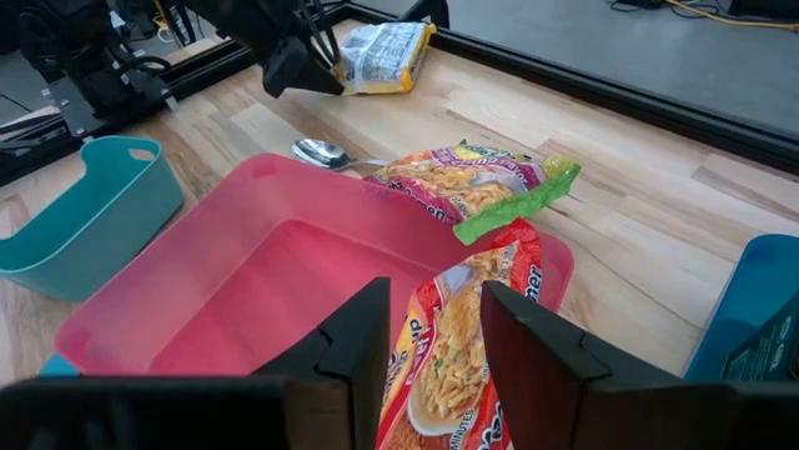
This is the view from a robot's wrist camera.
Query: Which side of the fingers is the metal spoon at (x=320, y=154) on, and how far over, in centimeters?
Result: Left by 8.9 cm
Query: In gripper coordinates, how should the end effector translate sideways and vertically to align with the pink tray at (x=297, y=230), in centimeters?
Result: Left by 10.1 cm, down by 7.3 cm
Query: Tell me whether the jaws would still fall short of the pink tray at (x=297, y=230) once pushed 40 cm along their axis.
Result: Nope
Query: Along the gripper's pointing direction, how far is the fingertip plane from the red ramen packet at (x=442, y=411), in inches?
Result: 0.9 in
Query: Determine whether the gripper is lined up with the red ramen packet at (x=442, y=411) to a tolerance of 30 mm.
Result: Nope
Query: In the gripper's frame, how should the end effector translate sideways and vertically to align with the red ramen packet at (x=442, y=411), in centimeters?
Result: Right by 0.5 cm, down by 6.4 cm
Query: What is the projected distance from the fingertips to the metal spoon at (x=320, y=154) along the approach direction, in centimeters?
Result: 29.9 cm
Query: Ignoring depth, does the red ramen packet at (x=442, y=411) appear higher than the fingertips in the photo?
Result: Nope
